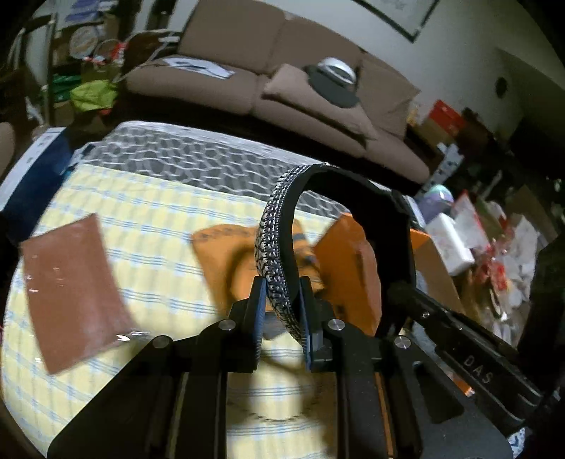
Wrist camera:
**Question:** What's the depth to the headband at (278,243), in centimetres?
**Answer:** Approx. 11.1 centimetres

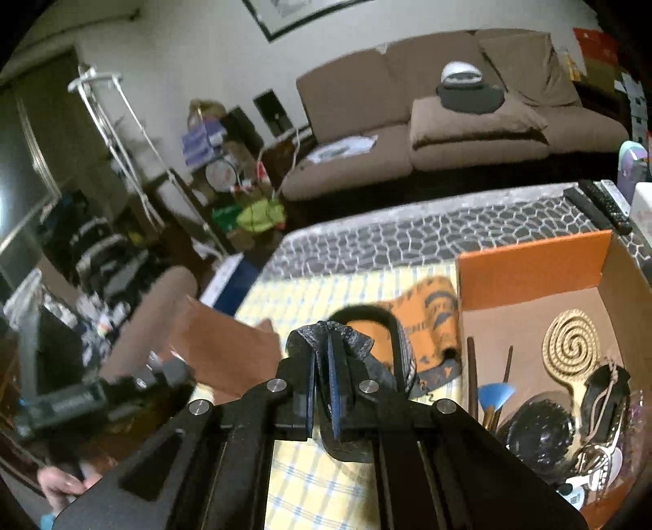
**Question:** What's the depth to the blue-bristled brush at (495,394), in centimetres?
**Answer:** Approx. 18.5 centimetres

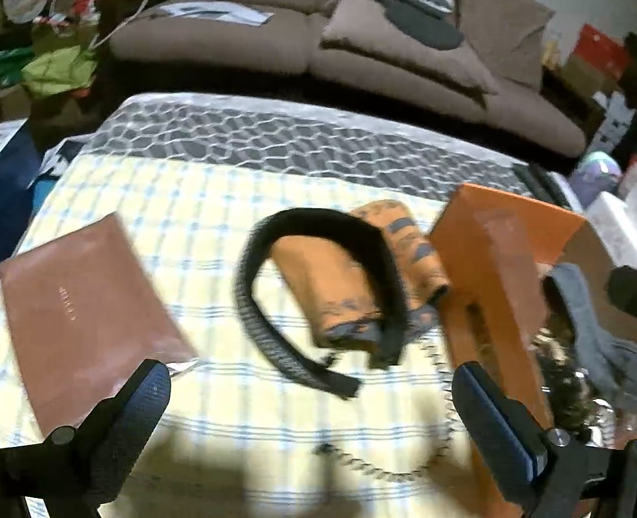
**Question:** What's the depth to the black headband at (314,296), in centimetres?
**Answer:** Approx. 25.8 centimetres

